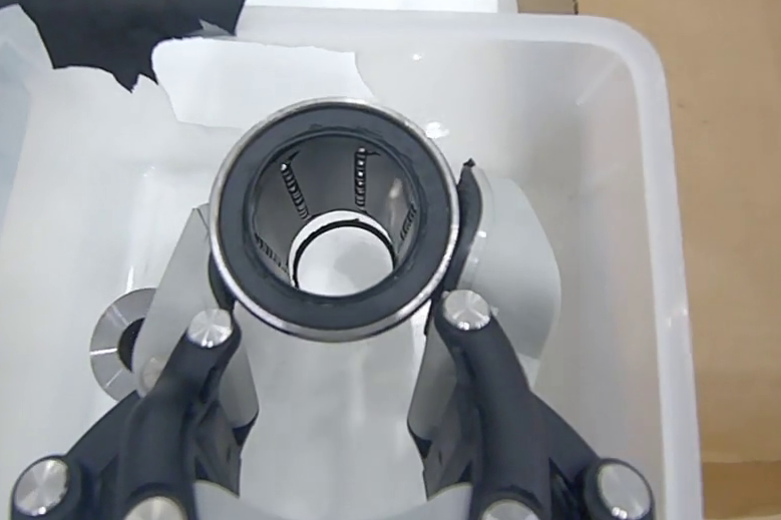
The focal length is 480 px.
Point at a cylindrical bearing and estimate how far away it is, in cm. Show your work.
Position in the image: (333, 305)
Opposite edges: (211, 220), (460, 220)
Apparent span = 460 - 211 = 249 px
True span ≈ 5.3 cm
Depth = focal length · true span / apparent span = 480 · 5.3 / 249 = 10.2 cm
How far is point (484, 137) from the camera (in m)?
0.186
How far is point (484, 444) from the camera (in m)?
0.068
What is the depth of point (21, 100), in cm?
15.2
